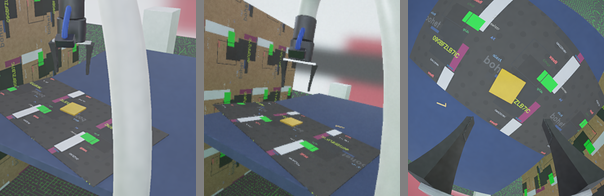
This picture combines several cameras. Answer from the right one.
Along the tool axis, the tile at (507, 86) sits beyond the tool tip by 4 inches.
